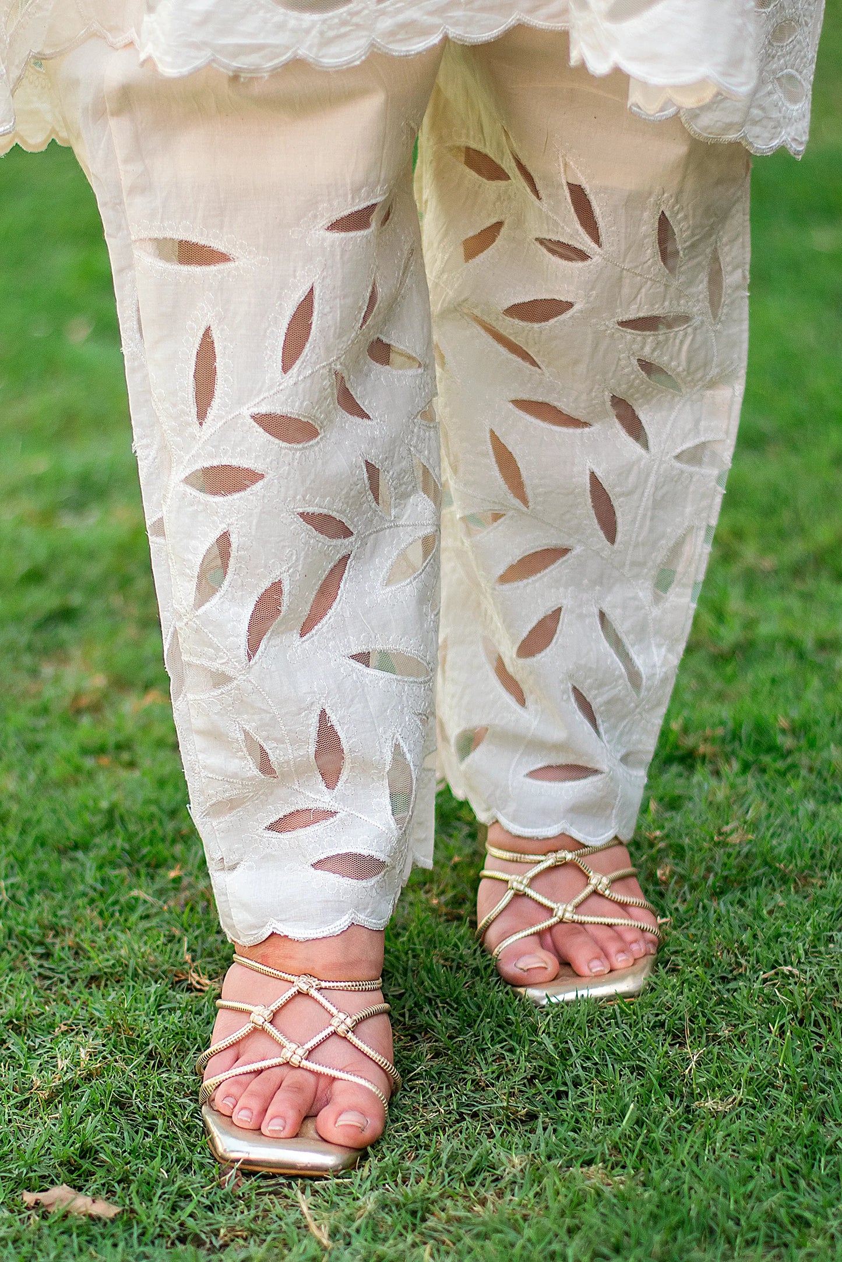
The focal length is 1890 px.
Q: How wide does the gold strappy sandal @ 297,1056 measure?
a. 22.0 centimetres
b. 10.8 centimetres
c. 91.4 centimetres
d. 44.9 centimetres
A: b
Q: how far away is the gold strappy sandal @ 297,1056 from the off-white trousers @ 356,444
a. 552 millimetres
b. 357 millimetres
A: b
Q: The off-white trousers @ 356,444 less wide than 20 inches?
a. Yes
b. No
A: a
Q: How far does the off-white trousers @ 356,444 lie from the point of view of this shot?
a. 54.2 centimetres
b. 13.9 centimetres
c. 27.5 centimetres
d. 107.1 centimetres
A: d
